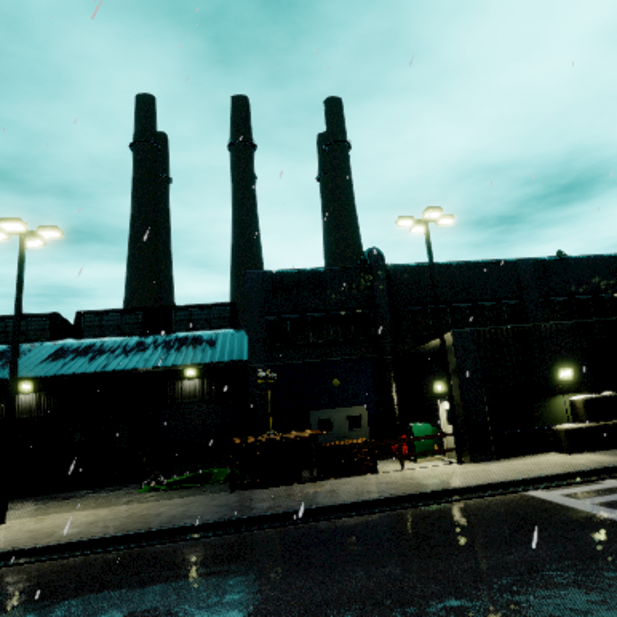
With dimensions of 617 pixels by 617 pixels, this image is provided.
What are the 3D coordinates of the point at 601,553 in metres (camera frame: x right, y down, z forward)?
(4.99, 4.13, 8.61)

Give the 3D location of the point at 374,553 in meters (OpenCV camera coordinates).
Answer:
(1.36, 4.74, 10.32)

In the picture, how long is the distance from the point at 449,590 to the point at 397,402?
18545mm

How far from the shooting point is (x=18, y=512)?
21.4m

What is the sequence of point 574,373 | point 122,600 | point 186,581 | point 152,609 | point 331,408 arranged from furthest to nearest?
point 331,408, point 574,373, point 186,581, point 122,600, point 152,609

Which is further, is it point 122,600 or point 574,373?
point 574,373

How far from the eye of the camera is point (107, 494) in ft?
77.9

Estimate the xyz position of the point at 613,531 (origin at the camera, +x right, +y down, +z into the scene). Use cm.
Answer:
(589, 427, 975)

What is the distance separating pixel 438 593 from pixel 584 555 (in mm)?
2819

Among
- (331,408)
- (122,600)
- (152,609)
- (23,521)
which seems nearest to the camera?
(152,609)

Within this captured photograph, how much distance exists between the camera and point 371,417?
89.5 feet

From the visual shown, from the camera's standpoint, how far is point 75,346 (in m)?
33.0

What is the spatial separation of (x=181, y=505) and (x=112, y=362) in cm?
1406

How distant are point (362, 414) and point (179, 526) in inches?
583

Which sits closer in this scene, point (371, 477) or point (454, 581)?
point (454, 581)

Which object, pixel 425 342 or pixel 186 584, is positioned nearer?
pixel 186 584

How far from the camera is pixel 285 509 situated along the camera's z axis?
1461 cm

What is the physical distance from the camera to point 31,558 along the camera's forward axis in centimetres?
1331

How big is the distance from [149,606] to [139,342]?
997 inches

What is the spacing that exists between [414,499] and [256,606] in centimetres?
720

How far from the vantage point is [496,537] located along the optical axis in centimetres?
1033

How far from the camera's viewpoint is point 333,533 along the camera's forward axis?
12404 millimetres

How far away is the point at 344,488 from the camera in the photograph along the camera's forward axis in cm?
1698
